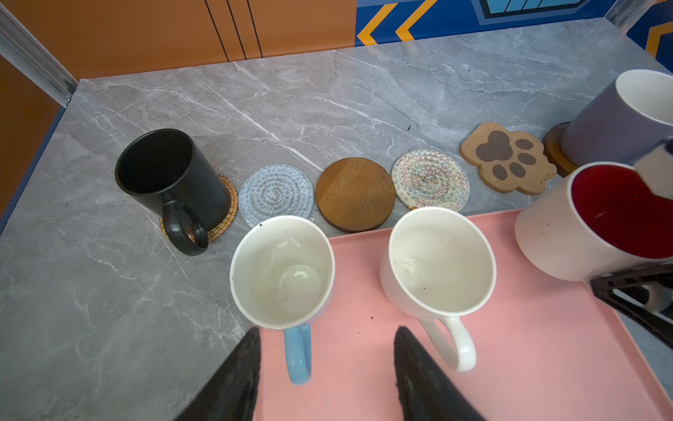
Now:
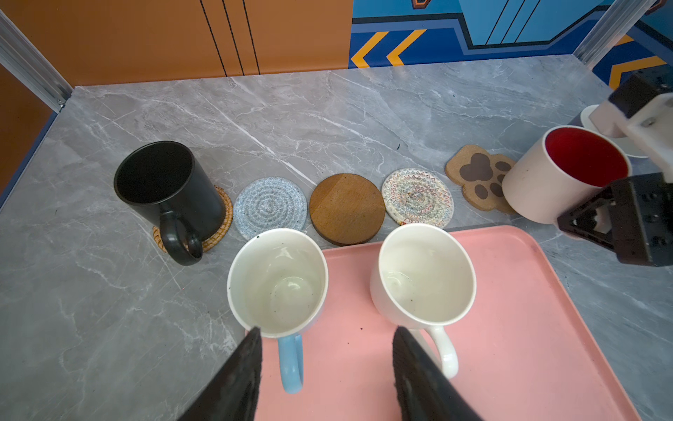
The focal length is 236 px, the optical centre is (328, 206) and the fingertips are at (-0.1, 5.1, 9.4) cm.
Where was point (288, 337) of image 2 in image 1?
[295, 328]
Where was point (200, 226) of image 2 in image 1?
[205, 216]
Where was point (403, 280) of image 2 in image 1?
[416, 267]
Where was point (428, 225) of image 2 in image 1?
[442, 209]
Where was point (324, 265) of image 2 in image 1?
[330, 254]
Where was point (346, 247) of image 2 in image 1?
[354, 234]
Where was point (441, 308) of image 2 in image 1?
[457, 297]
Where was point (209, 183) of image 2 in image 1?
[213, 172]
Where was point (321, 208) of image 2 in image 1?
[328, 195]
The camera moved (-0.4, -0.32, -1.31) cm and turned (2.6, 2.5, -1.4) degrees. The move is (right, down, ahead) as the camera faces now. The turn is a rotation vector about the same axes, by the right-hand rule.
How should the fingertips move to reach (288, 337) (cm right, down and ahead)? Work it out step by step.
In image 1: (295, 328)
Lens distortion: small
With the camera's turn undone = (295, 328) rotated by (-2.6, -2.5, 1.4) degrees = (280, 342)
Parallax in x = 280 − 288 = -8 px, too small to triangulate
Depth ≈ 18.1 cm
Right of the camera ≈ -3.0 cm
Down from the camera ≈ 9.4 cm
Offset = (right, down, depth) − fingertips = (-3.0, 9.4, 18.1) − (-0.1, 5.1, 9.4) = (-2.9, 4.3, 8.7) cm
Between the fingers? no
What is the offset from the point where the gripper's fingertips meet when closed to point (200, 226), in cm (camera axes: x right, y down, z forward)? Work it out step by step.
In image 1: (205, 216)
Lens distortion: small
With the camera's turn undone = (205, 216) rotated by (-2.6, -2.5, 1.4) degrees = (191, 224)
Parallax in x = 191 − 200 = -9 px, too small to triangulate
Depth ≈ 29.2 cm
Right of the camera ≈ -15.8 cm
Down from the camera ≈ 2.3 cm
Offset = (right, down, depth) − fingertips = (-15.8, 2.3, 29.2) − (-0.1, 5.1, 9.4) = (-15.7, -2.8, 19.8) cm
Between the fingers? no
